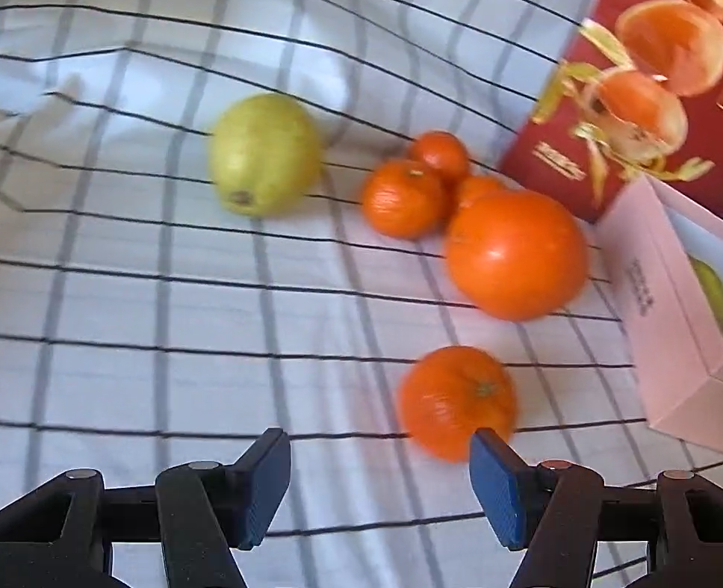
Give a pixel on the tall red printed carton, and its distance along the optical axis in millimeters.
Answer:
(711,21), 306 millimeters

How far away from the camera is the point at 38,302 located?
0.205 metres

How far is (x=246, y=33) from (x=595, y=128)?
0.844 feet

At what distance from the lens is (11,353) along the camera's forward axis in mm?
185

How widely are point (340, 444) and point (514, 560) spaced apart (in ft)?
0.281

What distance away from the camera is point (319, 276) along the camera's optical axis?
276 mm

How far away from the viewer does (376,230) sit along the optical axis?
31.9 cm

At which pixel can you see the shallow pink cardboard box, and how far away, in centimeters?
[666,326], 30.9 centimeters

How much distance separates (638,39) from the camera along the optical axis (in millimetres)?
333

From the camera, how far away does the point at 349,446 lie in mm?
215

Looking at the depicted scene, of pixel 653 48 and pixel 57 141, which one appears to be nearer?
pixel 57 141

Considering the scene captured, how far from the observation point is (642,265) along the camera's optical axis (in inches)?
13.75

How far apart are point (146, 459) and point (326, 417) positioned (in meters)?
0.074

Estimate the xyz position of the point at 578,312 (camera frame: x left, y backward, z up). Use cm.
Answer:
(-13.8, -33.9, -1.1)

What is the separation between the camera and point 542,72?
0.428m

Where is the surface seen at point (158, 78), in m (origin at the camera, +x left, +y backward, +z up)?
(0.114, -0.284, 0.121)

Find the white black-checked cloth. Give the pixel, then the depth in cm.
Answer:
(76, 290), 21.7 cm

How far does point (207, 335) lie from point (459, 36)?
30.8 centimetres

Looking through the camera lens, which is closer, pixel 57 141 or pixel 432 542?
pixel 432 542

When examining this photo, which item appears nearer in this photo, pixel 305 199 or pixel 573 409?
pixel 573 409
